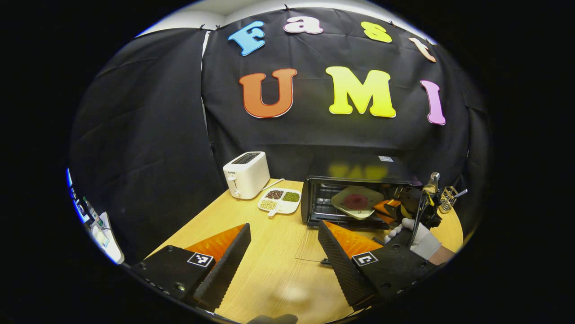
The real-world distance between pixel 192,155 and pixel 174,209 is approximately 13.8 inches.
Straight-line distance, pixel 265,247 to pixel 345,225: 9.5 inches.
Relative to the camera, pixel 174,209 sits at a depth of 21.8 inches.
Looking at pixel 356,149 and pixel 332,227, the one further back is pixel 356,149.
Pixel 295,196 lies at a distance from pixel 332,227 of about 16.4 inches.
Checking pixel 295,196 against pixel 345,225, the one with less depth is pixel 345,225.
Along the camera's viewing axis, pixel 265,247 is 13.3 inches out.
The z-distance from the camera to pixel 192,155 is 25.2 inches.
